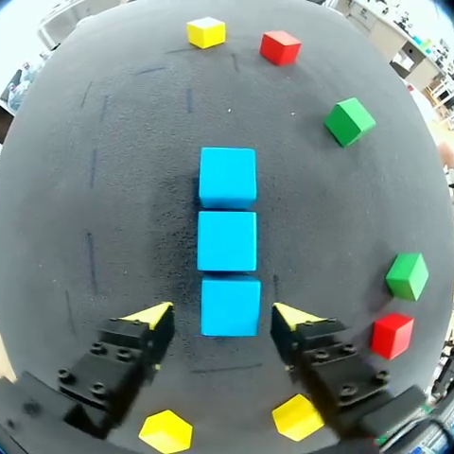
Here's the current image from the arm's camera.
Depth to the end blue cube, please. ~95 millimetres
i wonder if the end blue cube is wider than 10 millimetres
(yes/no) yes
